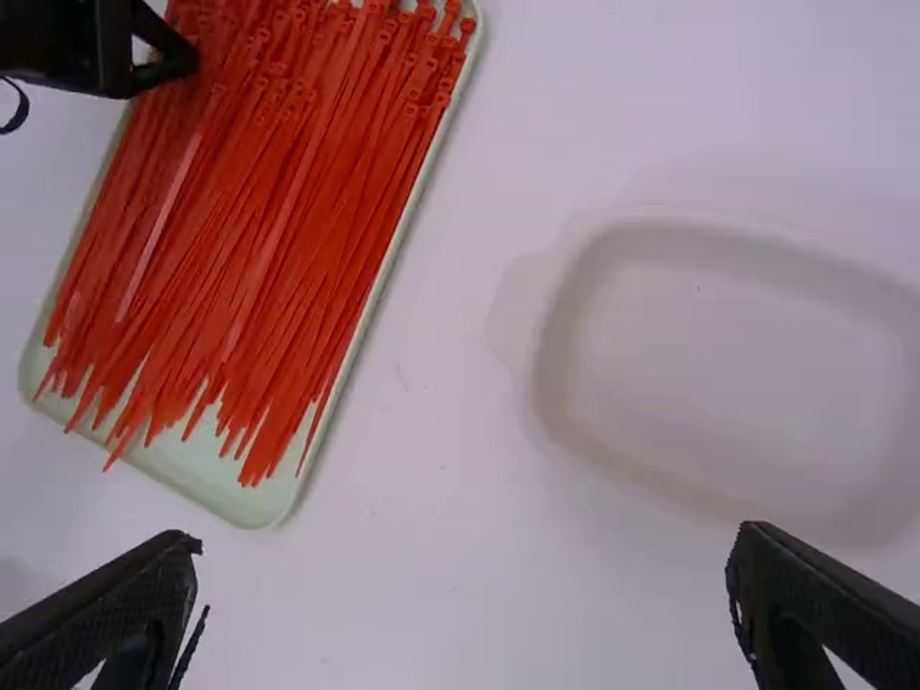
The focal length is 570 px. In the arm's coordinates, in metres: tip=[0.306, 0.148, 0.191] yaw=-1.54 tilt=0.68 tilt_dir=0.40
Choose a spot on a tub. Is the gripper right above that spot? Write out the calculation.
Tub: at (577, 260)
Spot straight below the gripper: (584, 485)
Gap right in the image ≈ 0.005 m
Gap up in the image ≈ 0.114 m
Image right, in the arm's axes = (cos(yaw), sin(yaw)) = (cos(-1.54), sin(-1.54)) = (0.031, -1.000)
Image up, in the arm's axes = (-sin(yaw), cos(yaw)) = (1.000, 0.031)
Move = gap right × image right + gap up × image up = 0.005 × (0.031, -1.000) + 0.114 × (1.000, 0.031) = (0.114, -0.001) m
Goal = tip + move = (0.306, 0.148) + (0.114, -0.001) = (0.420, 0.147) m
Distance to move = √(0.114² + (-0.001)²) = 0.114 m
Lined up (within 0.02 m)? 0.114 ≥ 0.02, so no
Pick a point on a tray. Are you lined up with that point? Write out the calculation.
Tray: at (217, 483)
Spot straight below the gripper: (584, 485)
Gap right in the image ≈ -0.237 m
Gap up in the image ≈ -0.001 m
Image right, in the arm's axes = (cos(yaw), sin(yaw)) = (cos(-1.54), sin(-1.54)) = (0.031, -1.000)
Image up, in the arm's axes = (-sin(yaw), cos(yaw)) = (1.000, 0.031)
Move = gap right × image right + gap up × image up = -0.237 × (0.031, -1.000) + (-0.001) × (1.000, 0.031) = (-0.008, 0.237) m
Goal = tip + move = (0.306, 0.148) + (-0.008, 0.237) = (0.298, 0.385) m
Distance to move = √((-0.008)² + 0.237²) = 0.237 m
Lined up (within 0.02 m)? 0.237 ≥ 0.02, so no
